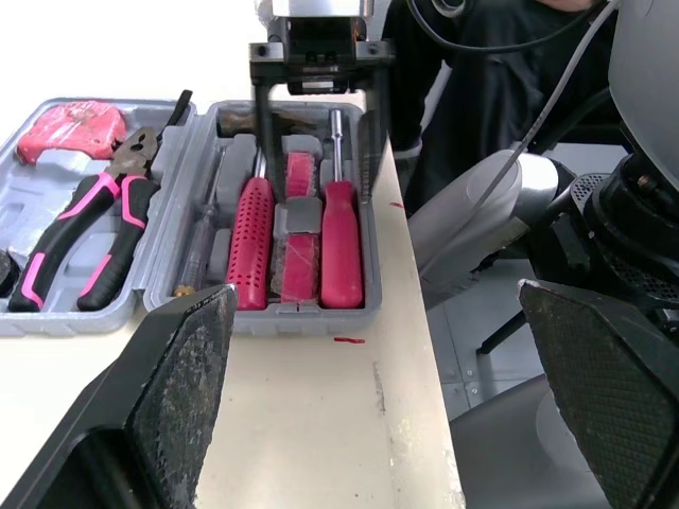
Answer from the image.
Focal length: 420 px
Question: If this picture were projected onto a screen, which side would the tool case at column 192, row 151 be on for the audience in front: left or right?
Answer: Left.

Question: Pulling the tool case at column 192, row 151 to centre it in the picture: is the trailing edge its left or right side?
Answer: Left.

